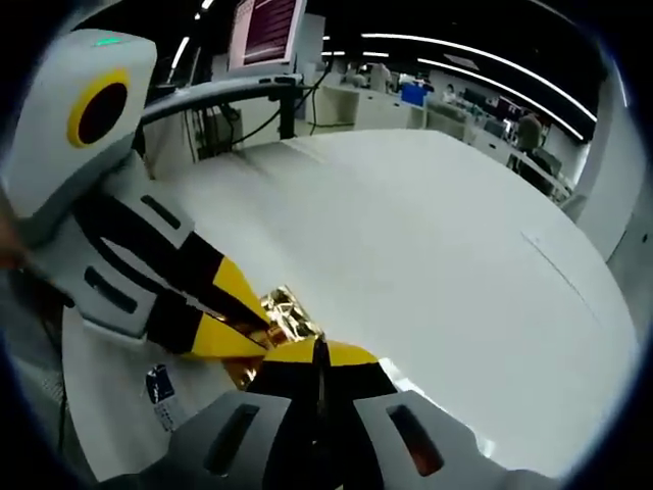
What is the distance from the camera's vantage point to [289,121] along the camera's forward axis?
455 mm

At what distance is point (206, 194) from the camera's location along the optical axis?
0.238 meters

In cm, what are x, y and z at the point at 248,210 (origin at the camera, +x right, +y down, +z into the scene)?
(-7.9, -3.7, 21.8)

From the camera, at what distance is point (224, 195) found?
238 mm

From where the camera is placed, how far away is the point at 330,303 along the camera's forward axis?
14.7cm

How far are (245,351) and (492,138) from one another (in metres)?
2.463

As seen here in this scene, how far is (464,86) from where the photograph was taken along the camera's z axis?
3.025 m

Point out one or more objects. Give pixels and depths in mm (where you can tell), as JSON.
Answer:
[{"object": "packet", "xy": [284, 310], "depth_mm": 139}, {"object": "monitor", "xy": [271, 29]}, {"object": "table", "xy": [440, 255], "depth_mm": 191}, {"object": "small dark printed label", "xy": [158, 387]}]

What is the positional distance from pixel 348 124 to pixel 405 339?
11.924 ft

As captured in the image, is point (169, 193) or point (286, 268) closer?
point (286, 268)

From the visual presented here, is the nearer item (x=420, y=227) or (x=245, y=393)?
(x=245, y=393)

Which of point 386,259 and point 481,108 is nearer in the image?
point 386,259

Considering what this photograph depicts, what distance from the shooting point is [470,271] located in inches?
7.03

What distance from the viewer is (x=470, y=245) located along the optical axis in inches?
8.15

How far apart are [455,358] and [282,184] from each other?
10.25 inches

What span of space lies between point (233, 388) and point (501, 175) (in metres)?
0.777

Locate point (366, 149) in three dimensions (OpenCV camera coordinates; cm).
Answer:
(8.7, -19.2, 39.4)

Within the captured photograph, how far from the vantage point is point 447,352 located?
0.120m
